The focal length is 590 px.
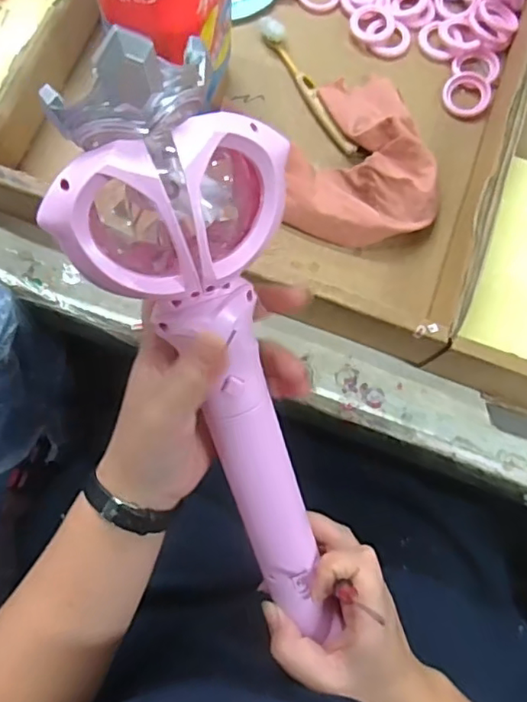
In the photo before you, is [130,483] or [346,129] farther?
[346,129]

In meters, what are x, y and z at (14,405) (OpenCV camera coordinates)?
(-0.189, 0.042, 0.432)

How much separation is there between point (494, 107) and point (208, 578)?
0.43m

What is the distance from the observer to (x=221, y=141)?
0.23 m

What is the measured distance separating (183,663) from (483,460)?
250 mm

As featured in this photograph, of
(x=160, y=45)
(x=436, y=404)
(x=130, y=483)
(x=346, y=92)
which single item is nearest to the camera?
(x=130, y=483)

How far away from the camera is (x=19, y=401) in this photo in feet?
1.43

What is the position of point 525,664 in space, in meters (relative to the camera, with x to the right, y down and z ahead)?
(0.208, 0.251, 0.479)

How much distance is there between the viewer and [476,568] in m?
0.51

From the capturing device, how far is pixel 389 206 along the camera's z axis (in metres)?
0.45

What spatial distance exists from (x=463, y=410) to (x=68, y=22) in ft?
1.36

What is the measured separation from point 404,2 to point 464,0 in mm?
50

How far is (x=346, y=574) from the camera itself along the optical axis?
1.106ft

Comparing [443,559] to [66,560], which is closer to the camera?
[66,560]

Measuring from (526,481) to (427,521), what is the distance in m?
0.12

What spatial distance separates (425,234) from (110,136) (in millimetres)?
293

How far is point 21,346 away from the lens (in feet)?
1.41

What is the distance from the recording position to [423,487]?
20.77 inches

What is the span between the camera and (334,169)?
0.47 metres

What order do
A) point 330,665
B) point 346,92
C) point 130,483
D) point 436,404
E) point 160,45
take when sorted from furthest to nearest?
point 346,92 > point 436,404 > point 160,45 > point 330,665 > point 130,483

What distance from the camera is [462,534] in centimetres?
51.7

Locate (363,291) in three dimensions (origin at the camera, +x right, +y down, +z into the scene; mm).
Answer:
(74, -44, 444)

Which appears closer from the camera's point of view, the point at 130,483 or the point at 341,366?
the point at 130,483
